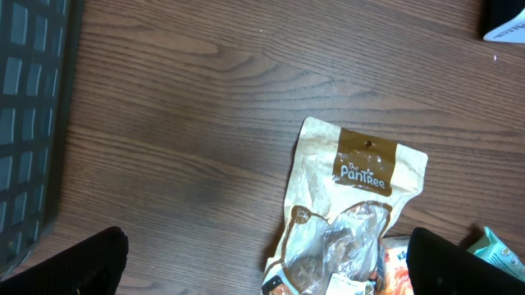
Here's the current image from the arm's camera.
<question>Does the beige snack pouch at (358, 174) lie on the left-hand or right-hand side of the gripper?</question>
<answer>Pretty sure it's right.</answer>
<question>Determine if the end effector, advanced 3 inches along its pointing direction, would still be short of the teal packet at (489, 248). True or false?</question>
<answer>True</answer>
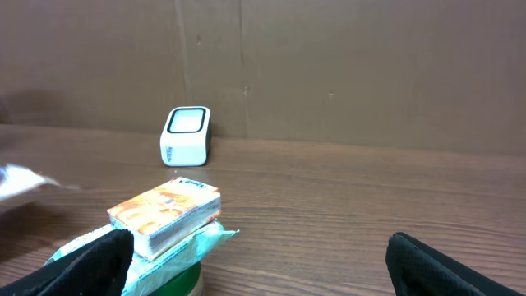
<question>Does the teal packet at (150, 274) lie on the left-hand or right-hand side of the gripper?</question>
<answer>Pretty sure it's left.</answer>
<question>Determine if the end effector, advanced 1.7 inches along its pointing direction, would still be short of the teal packet at (150, 274). True or false?</question>
<answer>True</answer>
